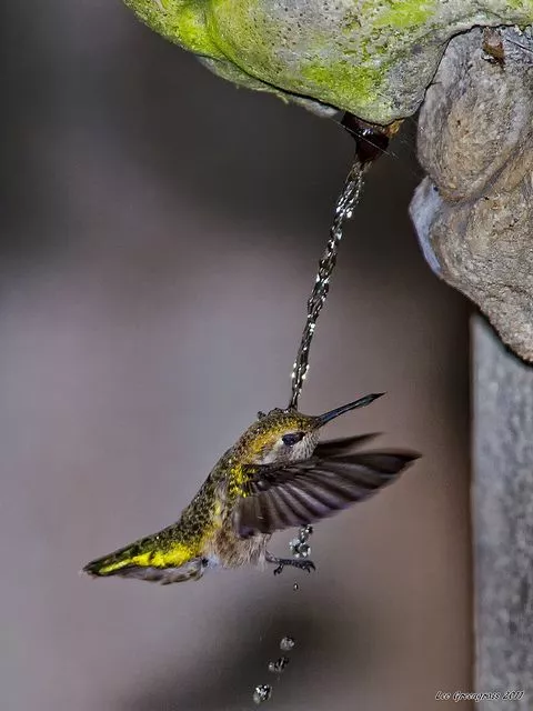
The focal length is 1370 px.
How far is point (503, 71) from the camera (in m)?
0.288
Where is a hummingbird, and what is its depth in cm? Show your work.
Position in the image: (260, 497)
Opposite edges: (90, 573), (383, 393)
Apparent size = √((383 − 90)² + (573 − 393)²) = 344 px
Physical size ≈ 8.4 cm
Distance from the camera = focal length × physical size / apparent size = 1370 × 8.4 / 344 = 33.5 cm
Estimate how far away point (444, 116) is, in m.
0.305
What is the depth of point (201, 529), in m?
0.355
